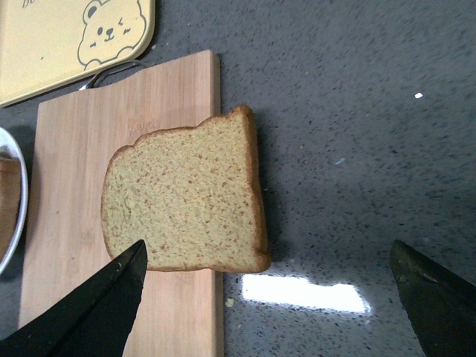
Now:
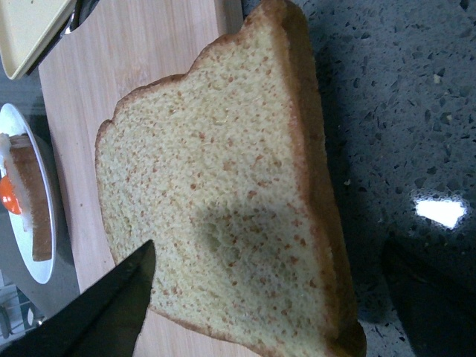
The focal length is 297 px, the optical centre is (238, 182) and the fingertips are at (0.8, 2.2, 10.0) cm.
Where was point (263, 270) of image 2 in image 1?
[226, 221]
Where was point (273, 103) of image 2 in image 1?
[240, 144]
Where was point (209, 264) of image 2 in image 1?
[192, 224]
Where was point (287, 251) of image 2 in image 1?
[239, 209]
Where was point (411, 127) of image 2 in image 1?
[292, 165]
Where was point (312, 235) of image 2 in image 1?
[252, 200]
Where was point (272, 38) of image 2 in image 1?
[242, 119]
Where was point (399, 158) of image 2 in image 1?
[288, 178]
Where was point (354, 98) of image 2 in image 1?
[270, 151]
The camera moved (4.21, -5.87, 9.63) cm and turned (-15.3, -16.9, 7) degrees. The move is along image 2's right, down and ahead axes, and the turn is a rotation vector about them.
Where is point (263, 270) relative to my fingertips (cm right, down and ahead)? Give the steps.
In image 1: (226, 221)
Lens distortion: small
Without the rotation = (226, 221) rotated by (15.3, 16.9, -7) degrees = (316, 136)
Disparity in y = 136 - 270 = -134 px
Pixels from centre = 136 - 182 = -46 px
Depth = (focal length * move down - pixels from centre * move ahead) / disparity = (297 * (-5.87) - (-46) * 9.63) / (-134) = (-1743.39 - (-442.98)) / (-134) = -1300.41 / (-134) = 9.7 cm
Right of the camera = (x - centre x) * depth / focal length = (263 - 238) * 9.7 / 297 = 0.8 cm
Down from the camera = (y - centre y) * depth / focal length = (270 - 182) * 9.7 / 297 = 2.9 cm
Offset = (right, down, depth) - fingertips = (0.8, 2.9, 9.7) - (0.8, 2.2, 10.0) = (0.0, 0.7, -0.3) cm
If I closed now, would that point be between the fingertips? yes
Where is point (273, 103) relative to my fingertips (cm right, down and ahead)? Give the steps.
In image 1: (240, 144)
Lens distortion: small
Without the rotation = (240, 144) rotated by (15.3, 16.9, -7) degrees = (324, 48)
Disparity in y = 48 - 103 = -55 px
Pixels from centre = 48 - 182 = -134 px
Depth = (focal length * move down - pixels from centre * move ahead) / disparity = (297 * (-5.87) - (-134) * 9.63) / (-55) = (-1743.39 - (-1290.42)) / (-55) = -452.97 / (-55) = 8.2 cm
Right of the camera = (x - centre x) * depth / focal length = (273 - 238) * 8.2 / 297 = 1.0 cm
Down from the camera = (y - centre y) * depth / focal length = (103 - 182) * 8.2 / 297 = -2.2 cm
Offset = (right, down, depth) - fingertips = (1.0, -2.2, 8.2) - (0.8, 2.2, 10.0) = (0.2, -4.4, -1.8) cm
If I closed now, would that point be between the fingertips? no
